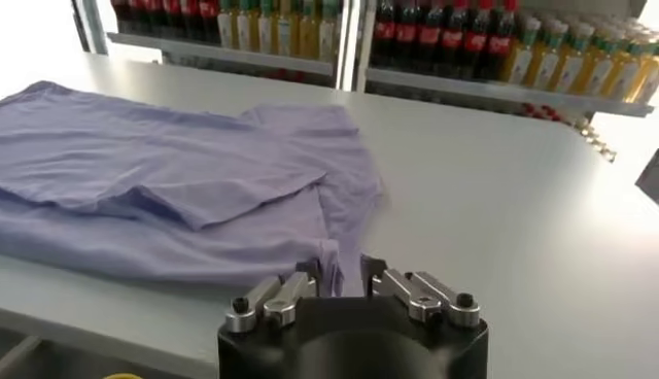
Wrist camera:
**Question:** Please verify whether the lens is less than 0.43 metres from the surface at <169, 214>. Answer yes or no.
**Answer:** yes

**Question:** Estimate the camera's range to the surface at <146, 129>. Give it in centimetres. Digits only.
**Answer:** 46.9

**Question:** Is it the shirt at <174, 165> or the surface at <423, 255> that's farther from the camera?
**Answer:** shirt at <174, 165>

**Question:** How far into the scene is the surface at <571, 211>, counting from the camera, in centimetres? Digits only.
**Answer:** 40.1

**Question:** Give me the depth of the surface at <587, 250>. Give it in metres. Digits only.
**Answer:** 0.346

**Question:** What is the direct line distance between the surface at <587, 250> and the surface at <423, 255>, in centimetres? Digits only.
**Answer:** 17.7

